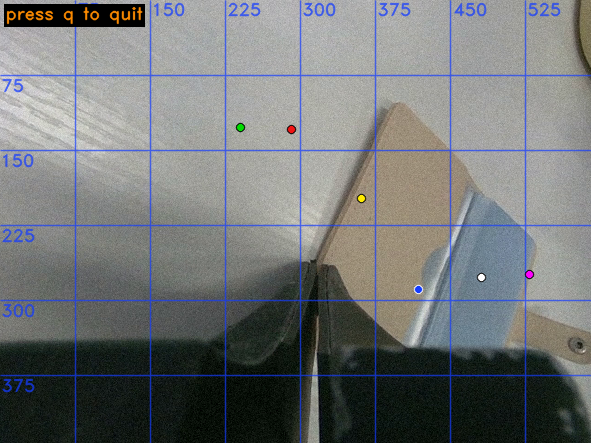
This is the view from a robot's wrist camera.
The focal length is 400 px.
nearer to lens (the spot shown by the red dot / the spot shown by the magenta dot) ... the spot shown by the red dot
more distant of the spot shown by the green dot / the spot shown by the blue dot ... the spot shown by the blue dot
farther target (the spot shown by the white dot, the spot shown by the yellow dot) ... the spot shown by the white dot
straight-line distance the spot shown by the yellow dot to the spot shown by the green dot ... 2.2 in
